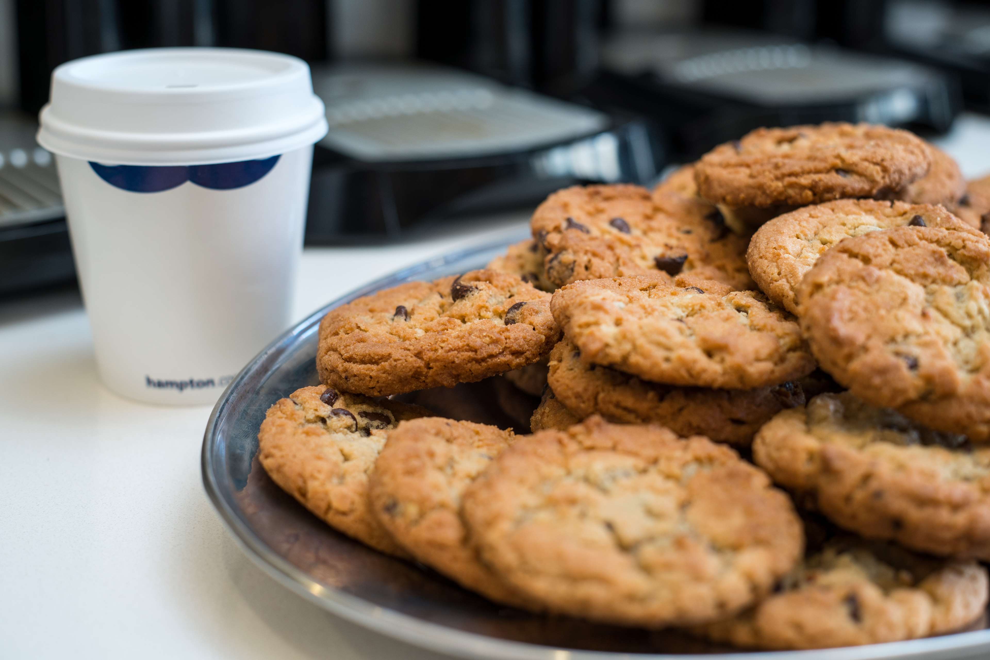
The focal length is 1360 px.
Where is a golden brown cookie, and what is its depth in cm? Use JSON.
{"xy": [631, 524], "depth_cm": 31.4}
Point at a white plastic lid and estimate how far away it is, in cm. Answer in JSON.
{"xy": [180, 106], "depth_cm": 38.4}
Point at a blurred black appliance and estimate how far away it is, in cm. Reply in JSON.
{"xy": [761, 84], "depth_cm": 63.8}
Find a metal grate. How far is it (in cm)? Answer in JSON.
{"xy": [439, 114], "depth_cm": 58.0}
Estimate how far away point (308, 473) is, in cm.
34.4
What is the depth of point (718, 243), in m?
0.421
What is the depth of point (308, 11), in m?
0.622
